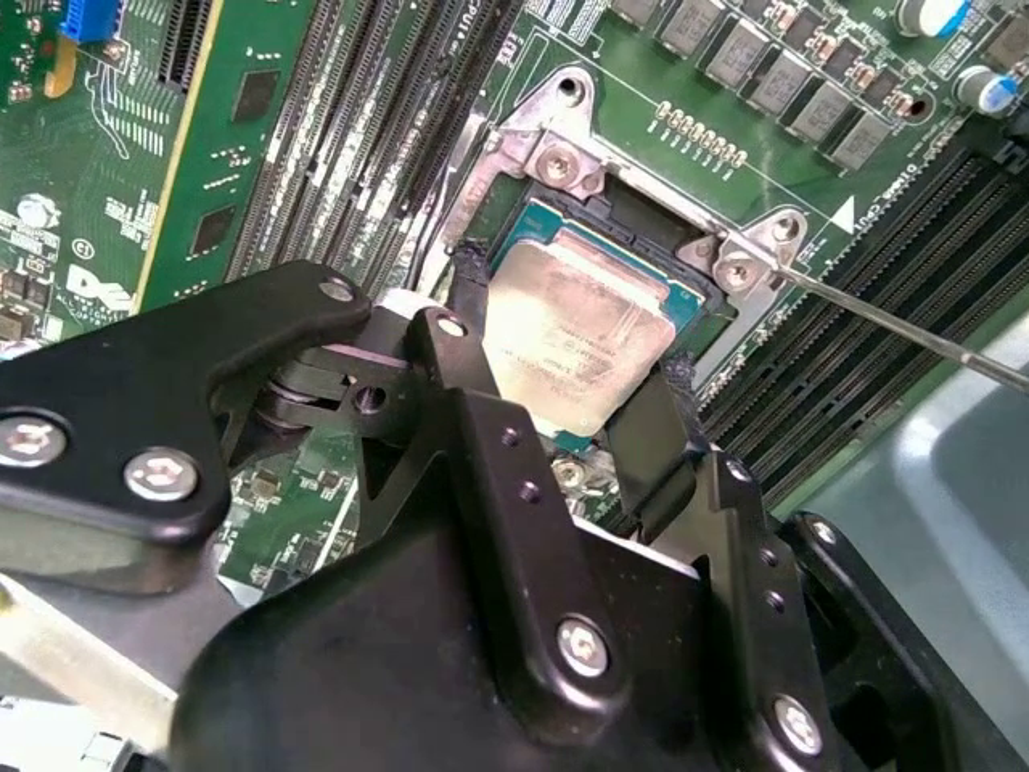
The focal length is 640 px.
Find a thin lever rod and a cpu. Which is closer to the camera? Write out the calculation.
Thin lever rod: pixel (901, 330), depth ≈ 10.7 cm
Cpu: pixel (571, 330), depth ≈ 14.4 cm
Depths: 10.7 < 14.4
Closer: thin lever rod
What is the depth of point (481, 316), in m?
0.124
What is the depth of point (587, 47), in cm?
12.2
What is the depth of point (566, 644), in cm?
6.1
